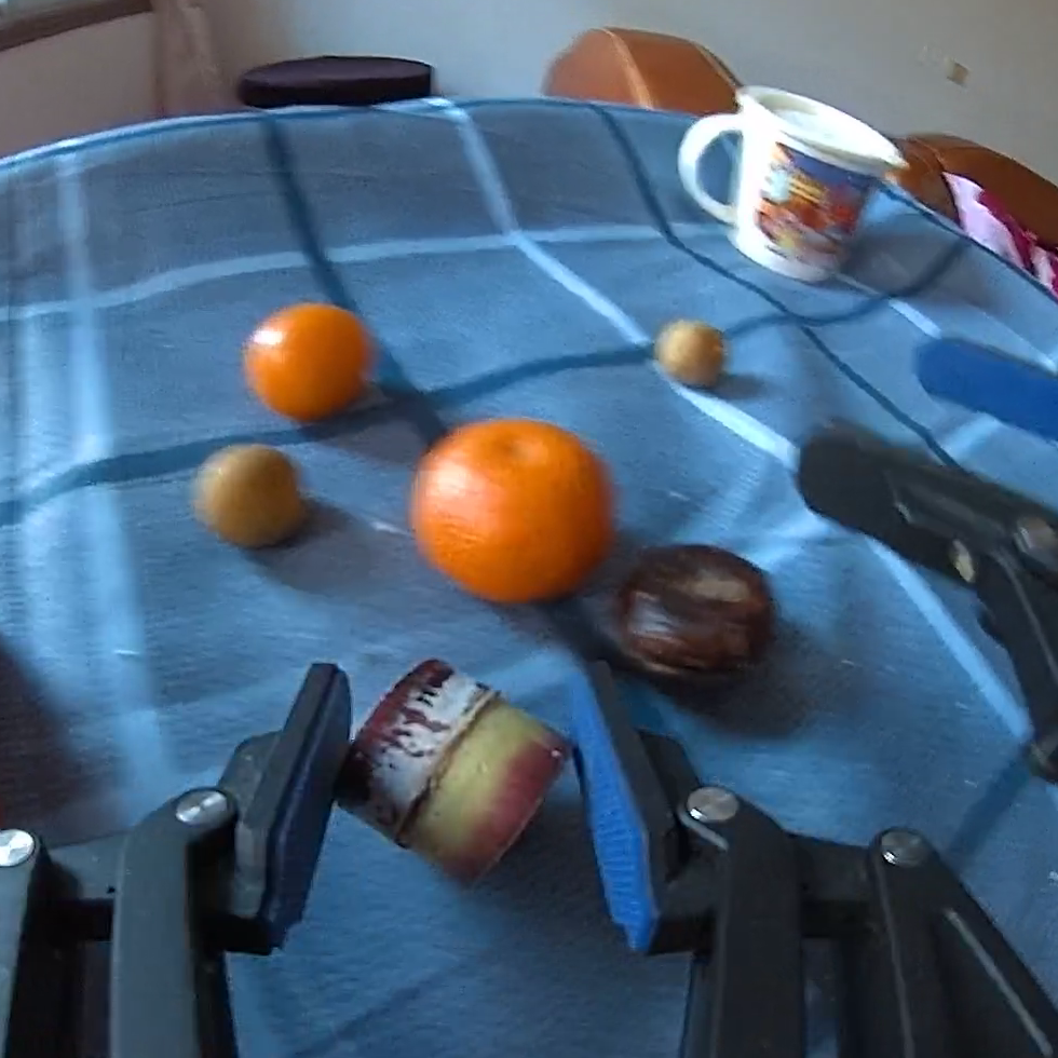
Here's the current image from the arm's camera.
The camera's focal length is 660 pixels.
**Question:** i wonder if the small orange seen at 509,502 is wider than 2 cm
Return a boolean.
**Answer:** true

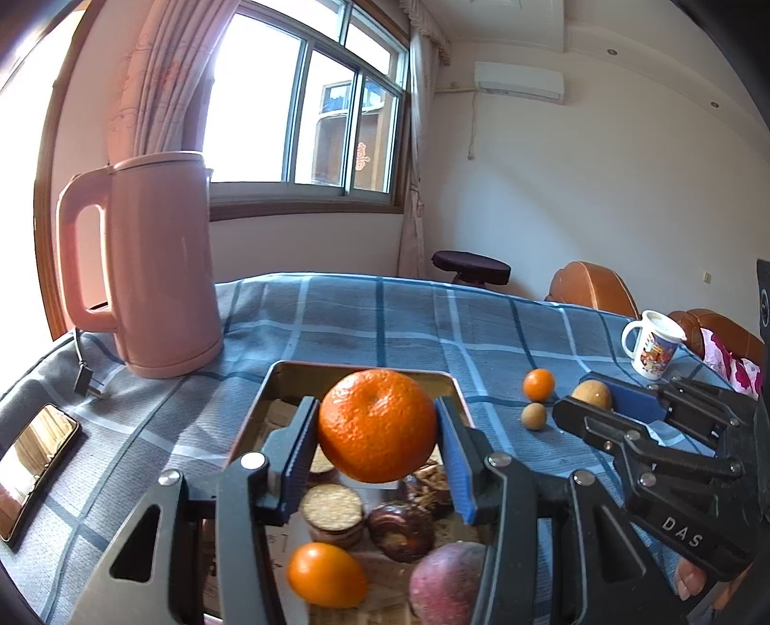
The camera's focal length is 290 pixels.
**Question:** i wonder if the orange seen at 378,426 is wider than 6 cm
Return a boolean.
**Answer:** false

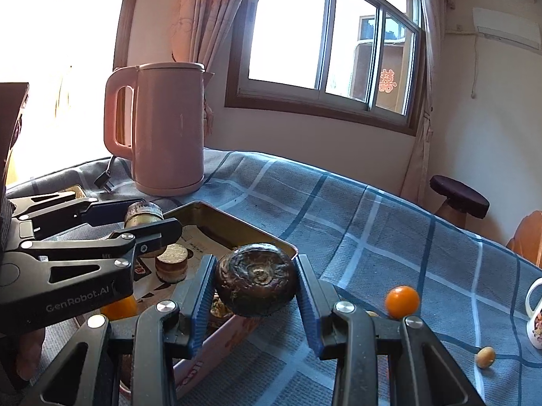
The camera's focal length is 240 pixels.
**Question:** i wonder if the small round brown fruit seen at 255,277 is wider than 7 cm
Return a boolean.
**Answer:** false

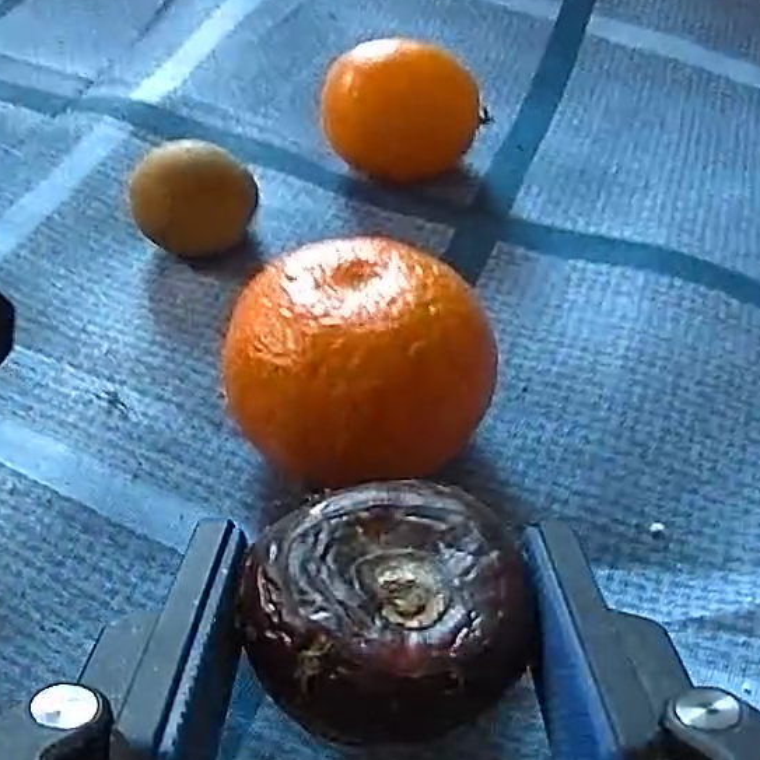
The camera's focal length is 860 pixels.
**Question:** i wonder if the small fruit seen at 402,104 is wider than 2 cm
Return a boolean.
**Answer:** true

